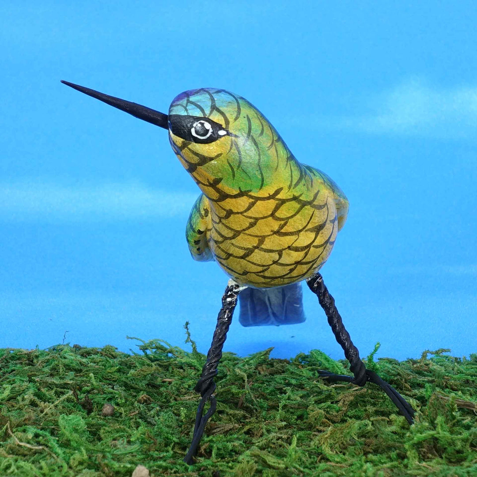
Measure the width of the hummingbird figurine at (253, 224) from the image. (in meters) Looks like 0.038 meters.
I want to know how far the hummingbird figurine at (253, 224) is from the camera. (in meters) 0.211 meters.
